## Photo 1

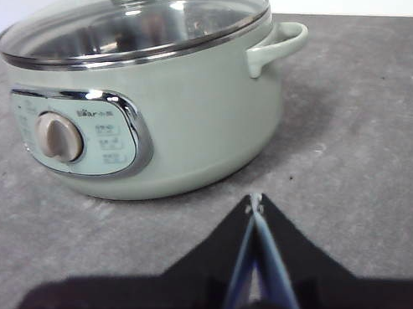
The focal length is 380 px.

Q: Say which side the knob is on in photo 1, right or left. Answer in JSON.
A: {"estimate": "left"}
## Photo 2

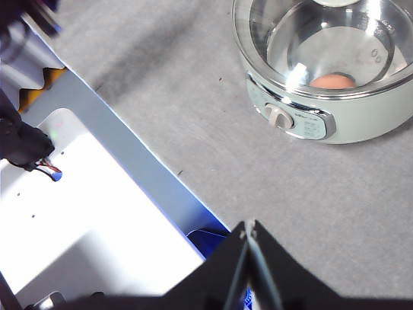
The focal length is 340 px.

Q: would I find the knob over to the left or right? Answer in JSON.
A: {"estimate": "right"}
